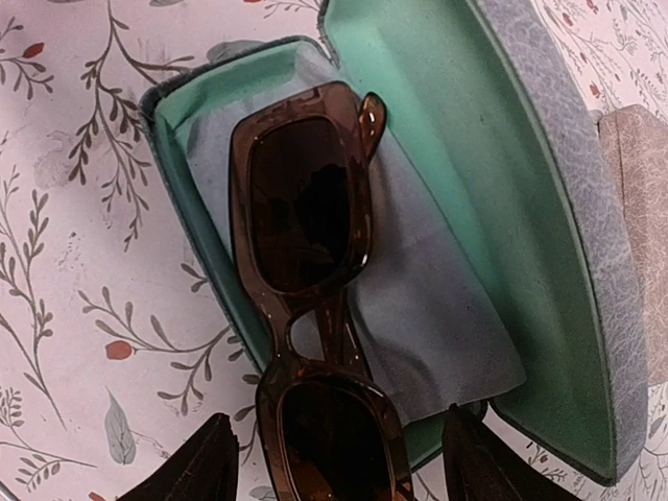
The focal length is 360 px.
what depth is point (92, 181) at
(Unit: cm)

10.6 cm

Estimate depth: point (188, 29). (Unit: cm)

11.6 cm

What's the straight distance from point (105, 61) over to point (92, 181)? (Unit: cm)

5.0 cm

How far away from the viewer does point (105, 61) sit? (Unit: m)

0.107 m

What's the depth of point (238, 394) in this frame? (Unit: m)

0.115 m

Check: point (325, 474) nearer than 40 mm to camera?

nope

